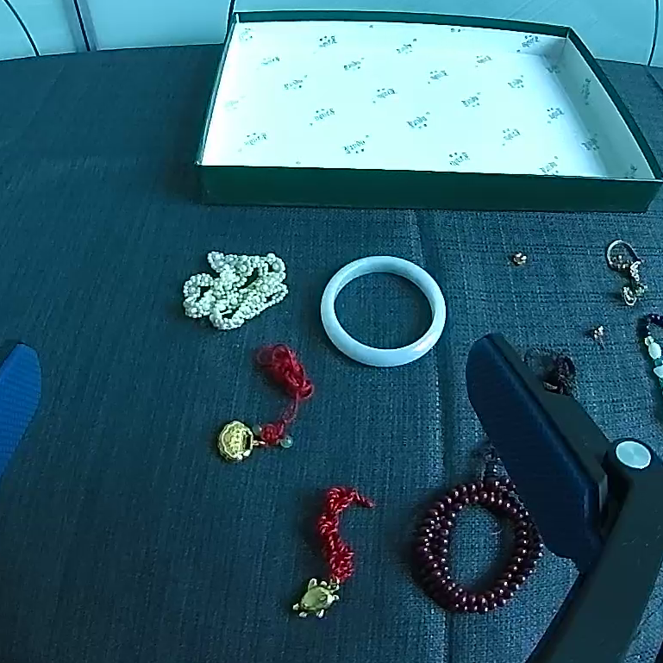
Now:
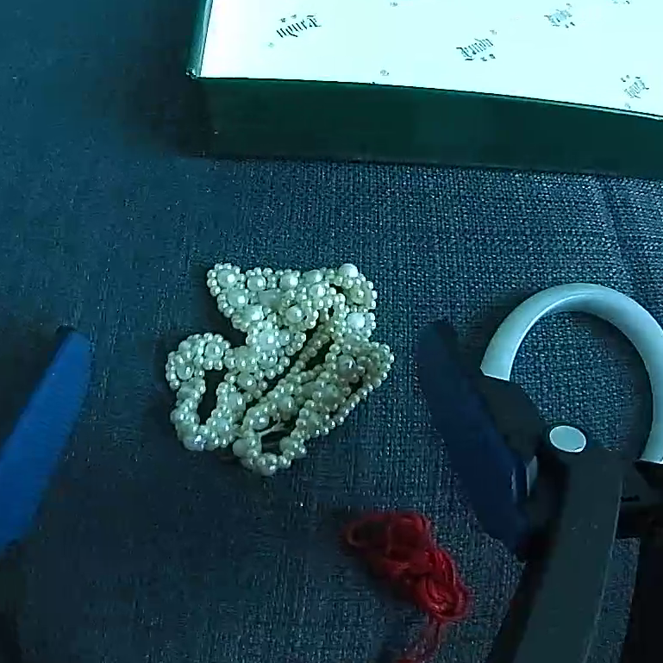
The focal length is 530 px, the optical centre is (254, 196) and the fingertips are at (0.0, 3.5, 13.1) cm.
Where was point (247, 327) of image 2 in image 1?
[221, 271]
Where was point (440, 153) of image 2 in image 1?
[322, 200]
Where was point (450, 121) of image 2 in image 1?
[330, 184]
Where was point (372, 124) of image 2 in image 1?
[289, 187]
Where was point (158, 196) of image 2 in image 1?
[179, 223]
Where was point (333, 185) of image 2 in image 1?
[265, 217]
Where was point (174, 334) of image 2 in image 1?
[186, 277]
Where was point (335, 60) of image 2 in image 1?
[273, 156]
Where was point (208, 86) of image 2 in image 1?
[203, 170]
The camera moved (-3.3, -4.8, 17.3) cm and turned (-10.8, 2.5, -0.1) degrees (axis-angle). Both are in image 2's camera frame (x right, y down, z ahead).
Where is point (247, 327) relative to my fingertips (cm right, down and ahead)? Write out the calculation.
Same point in image 1: (221, 271)
Lens distortion: small
Without the rotation = (221, 271) rotated by (10.8, -2.5, 0.1) degrees = (198, 171)
Disparity in y = 171 - 327 = -156 px
Pixels from centre = 171 - 196 = -25 px
Depth = (focal length * move down - pixels from centre * move ahead) / disparity = (530 * (-4.8) - (-25) * 17.3) / (-156) = (-2544 - (-432.5)) / (-156) = -2111.5 / (-156) = 13.5 cm
Right of the camera = (x - centre x) * depth / focal length = (247 - 254) * 13.5 / 530 = -0.2 cm
Down from the camera = (y - centre y) * depth / focal length = (327 - 196) * 13.5 / 530 = 3.3 cm
Offset = (right, down, depth) - fingertips = (-0.2, 3.3, 13.5) - (0.0, 3.5, 13.1) = (-0.2, -0.2, 0.4) cm
Would closing now pinch that exact spot? yes
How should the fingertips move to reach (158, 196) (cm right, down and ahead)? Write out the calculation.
Same point in image 1: (179, 223)
Lens distortion: small
Without the rotation = (179, 223) rotated by (10.8, -2.5, 0.1) degrees = (154, 122)
Disparity in y = 122 - 196 = -74 px
Pixels from centre = 122 - 196 = -74 px
Depth = (focal length * move down - pixels from centre * move ahead) / disparity = (530 * (-4.8) - (-74) * 17.3) / (-74) = (-2544 - (-1280.2)) / (-74) = -1263.8 / (-74) = 17.1 cm
Right of the camera = (x - centre x) * depth / focal length = (158 - 254) * 17.1 / 530 = -3.1 cm
Down from the camera = (y - centre y) * depth / focal length = (196 - 196) * 17.1 / 530 = 0.0 cm
Offset = (right, down, depth) - fingertips = (-3.1, 0.0, 17.1) - (0.0, 3.5, 13.1) = (-3.1, -3.5, 4.0) cm
Would closing now pinch that exact spot? no
